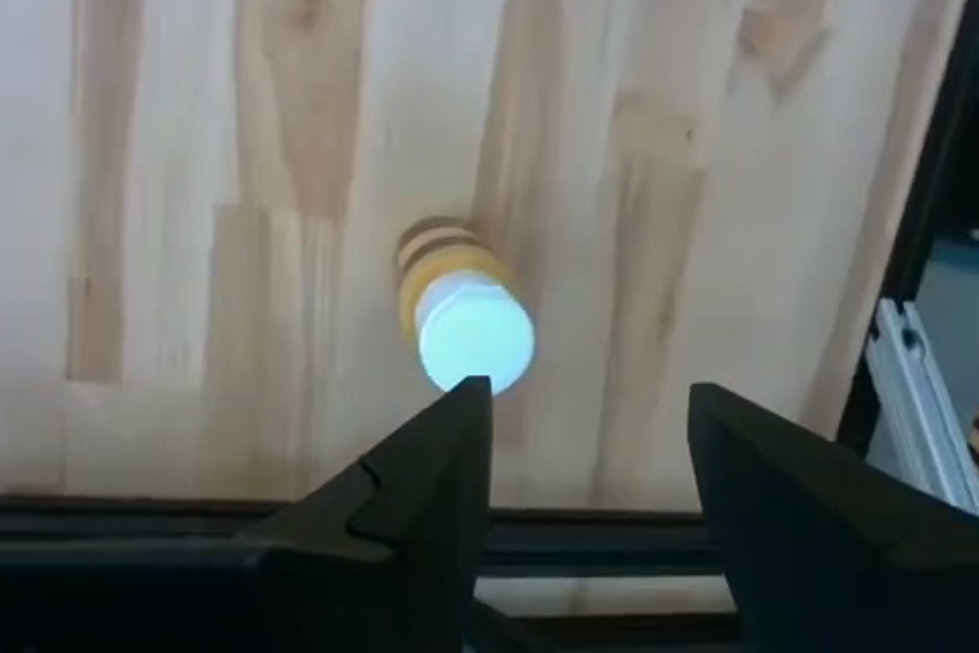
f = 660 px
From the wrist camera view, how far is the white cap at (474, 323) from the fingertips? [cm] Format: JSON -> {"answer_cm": 4.9}
